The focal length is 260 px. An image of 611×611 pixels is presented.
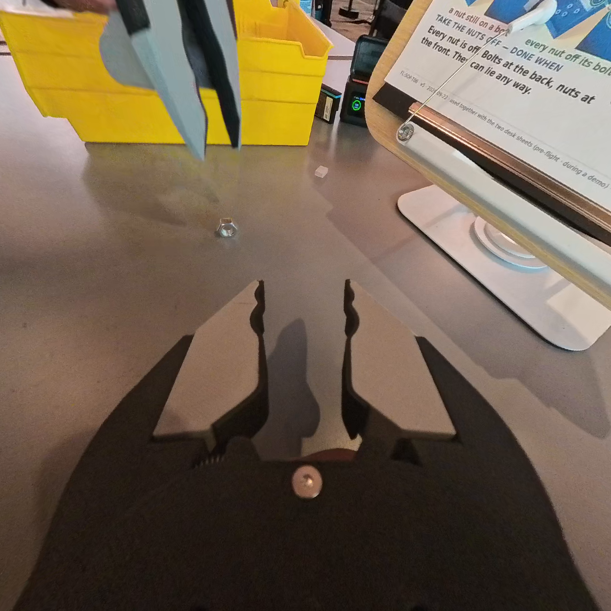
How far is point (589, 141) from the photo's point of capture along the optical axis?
5.78 inches

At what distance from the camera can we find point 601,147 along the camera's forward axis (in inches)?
5.67

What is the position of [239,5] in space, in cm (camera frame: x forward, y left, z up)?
(35.6, 9.2, 41.7)

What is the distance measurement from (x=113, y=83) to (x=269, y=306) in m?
0.276

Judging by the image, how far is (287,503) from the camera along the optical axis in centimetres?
4.7

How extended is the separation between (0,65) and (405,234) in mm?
610

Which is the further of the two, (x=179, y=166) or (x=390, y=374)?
(x=179, y=166)

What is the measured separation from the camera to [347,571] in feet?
0.130

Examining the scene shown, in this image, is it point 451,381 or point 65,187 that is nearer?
point 451,381

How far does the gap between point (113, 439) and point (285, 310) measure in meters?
0.149

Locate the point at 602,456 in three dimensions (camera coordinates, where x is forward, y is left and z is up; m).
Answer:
(0.171, -0.198, -0.101)

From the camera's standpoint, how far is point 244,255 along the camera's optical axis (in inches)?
9.02

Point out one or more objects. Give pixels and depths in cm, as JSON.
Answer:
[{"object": "small silver hex nut", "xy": [227, 228], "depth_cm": 23.6}, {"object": "tiny pale block", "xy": [321, 171], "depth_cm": 31.1}, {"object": "tilted wooden board", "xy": [379, 81], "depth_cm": 22.0}, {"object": "grey table", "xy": [99, 264], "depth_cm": 20.5}, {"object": "green-lit screen", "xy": [357, 99], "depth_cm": 37.7}]

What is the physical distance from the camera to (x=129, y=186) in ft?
0.851

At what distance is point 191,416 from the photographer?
0.216 ft

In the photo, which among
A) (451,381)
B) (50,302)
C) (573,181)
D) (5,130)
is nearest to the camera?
(451,381)

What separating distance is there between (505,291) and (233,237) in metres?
0.259

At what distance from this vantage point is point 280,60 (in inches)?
10.39
